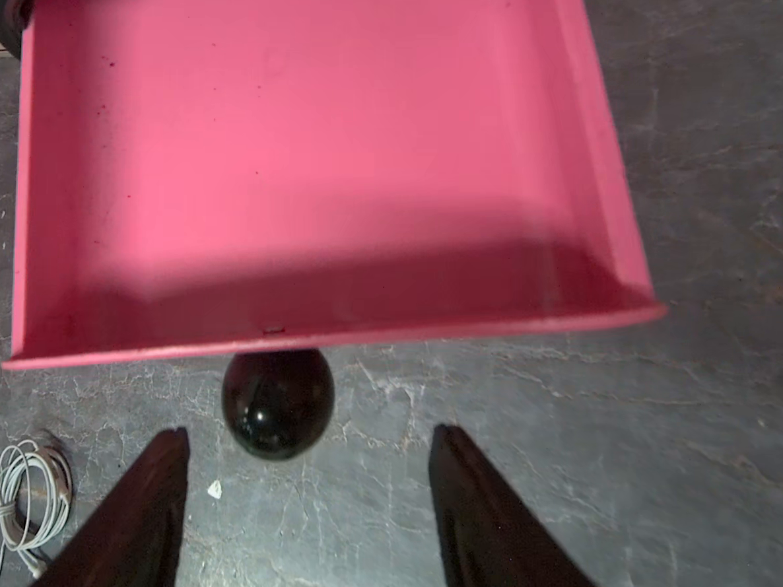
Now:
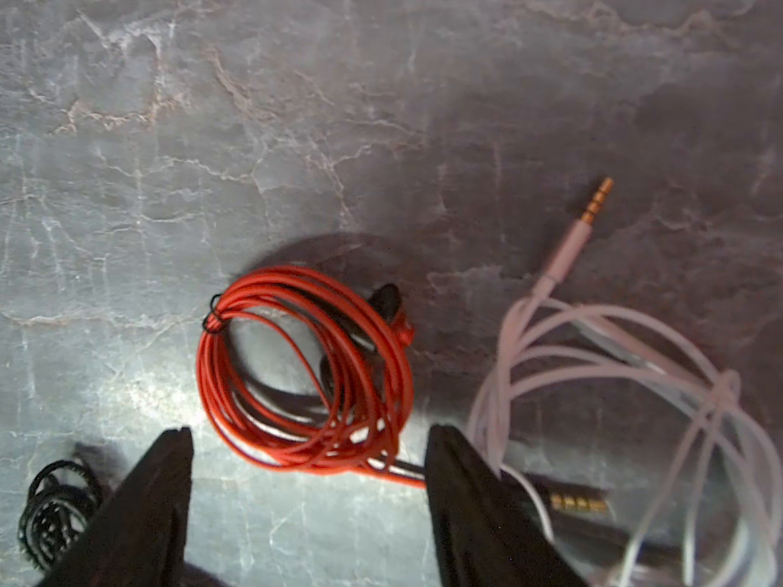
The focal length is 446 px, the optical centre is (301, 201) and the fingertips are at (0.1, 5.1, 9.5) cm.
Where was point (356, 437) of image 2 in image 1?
out of view
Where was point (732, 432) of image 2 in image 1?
out of view
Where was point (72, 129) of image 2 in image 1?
[344, 439]
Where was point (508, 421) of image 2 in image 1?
out of view
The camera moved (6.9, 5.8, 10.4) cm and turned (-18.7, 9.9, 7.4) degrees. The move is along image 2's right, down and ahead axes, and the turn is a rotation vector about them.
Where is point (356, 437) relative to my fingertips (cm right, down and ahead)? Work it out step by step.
Same point in image 1: out of view, so can't triangulate
Estimated depth ≈ 12.4 cm
Right of the camera ≈ 1.5 cm
Down from the camera ≈ 6.1 cm
Offset = (right, down, depth) − fingertips = (1.5, 6.1, 12.4) − (0.1, 5.1, 9.5) = (1.4, 1.0, 2.9) cm
Is that point where the fingertips would close? no
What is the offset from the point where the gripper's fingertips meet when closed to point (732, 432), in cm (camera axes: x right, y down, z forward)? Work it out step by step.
Same point in image 1: out of view, so can't triangulate
Estimated depth ≈ 11.4 cm
Right of the camera ≈ 11.1 cm
Down from the camera ≈ 5.5 cm
Offset = (right, down, depth) − fingertips = (11.1, 5.5, 11.4) − (0.1, 5.1, 9.5) = (11.0, 0.4, 1.9) cm
Is that point where the fingertips would close? no
